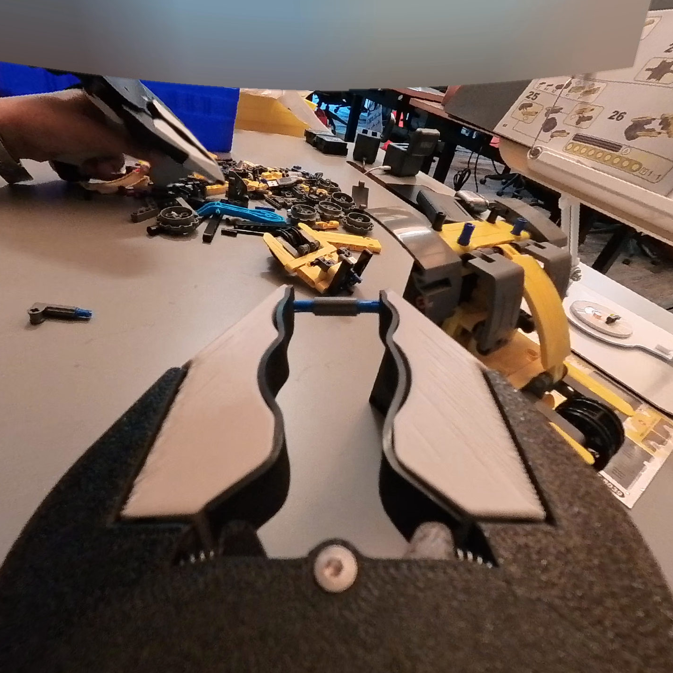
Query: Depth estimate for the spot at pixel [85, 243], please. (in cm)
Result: 32.7
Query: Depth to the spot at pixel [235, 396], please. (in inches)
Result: 3.4
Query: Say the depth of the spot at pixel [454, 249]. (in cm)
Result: 16.5
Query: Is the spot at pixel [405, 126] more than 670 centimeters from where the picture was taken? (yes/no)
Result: no
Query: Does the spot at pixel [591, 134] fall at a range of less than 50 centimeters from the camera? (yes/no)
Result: yes
